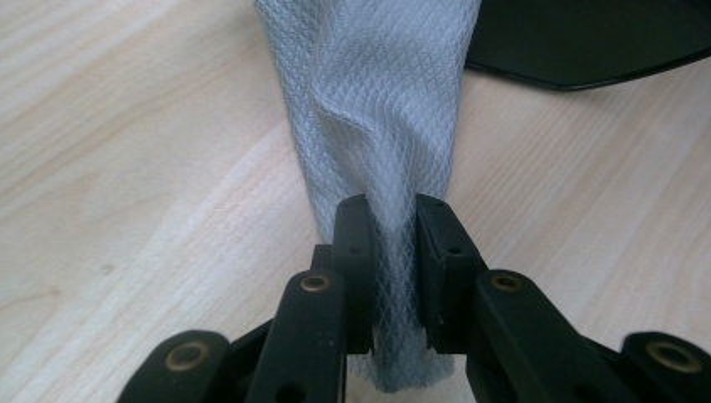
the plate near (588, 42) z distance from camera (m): 0.139
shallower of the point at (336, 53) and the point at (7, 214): point at (336, 53)
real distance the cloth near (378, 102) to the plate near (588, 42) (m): 0.101
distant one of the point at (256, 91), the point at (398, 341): point at (256, 91)
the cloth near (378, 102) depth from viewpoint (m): 0.093
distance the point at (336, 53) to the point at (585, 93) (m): 0.117
